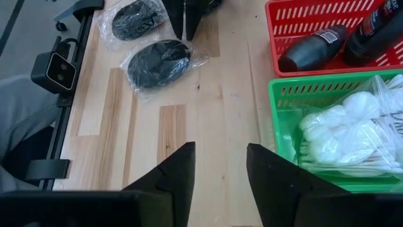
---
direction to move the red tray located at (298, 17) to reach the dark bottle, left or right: right
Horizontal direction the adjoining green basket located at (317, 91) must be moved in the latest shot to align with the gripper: left.
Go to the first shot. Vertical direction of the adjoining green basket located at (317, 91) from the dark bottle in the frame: down
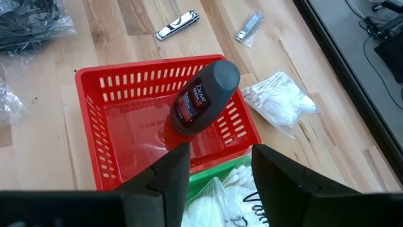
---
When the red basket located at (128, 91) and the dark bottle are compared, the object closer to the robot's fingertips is the dark bottle.
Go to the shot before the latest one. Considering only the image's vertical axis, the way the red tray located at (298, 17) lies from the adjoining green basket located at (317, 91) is up.
